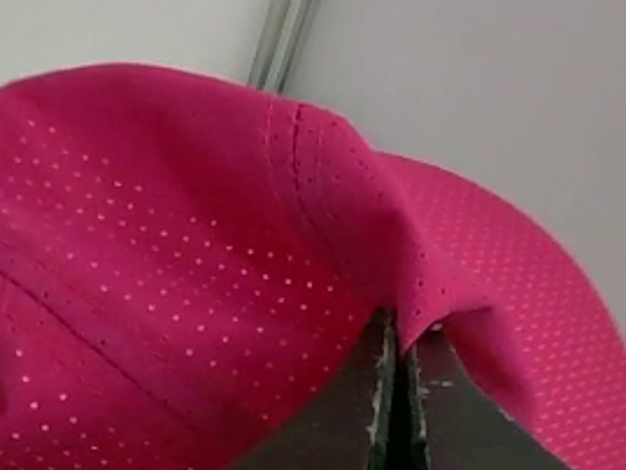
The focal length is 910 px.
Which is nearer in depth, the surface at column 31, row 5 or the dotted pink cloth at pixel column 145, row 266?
It looks like the dotted pink cloth at pixel column 145, row 266 is nearer.
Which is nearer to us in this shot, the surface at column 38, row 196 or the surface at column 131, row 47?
The surface at column 38, row 196 is closest.
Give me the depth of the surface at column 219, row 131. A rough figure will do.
I'd say 6 in.
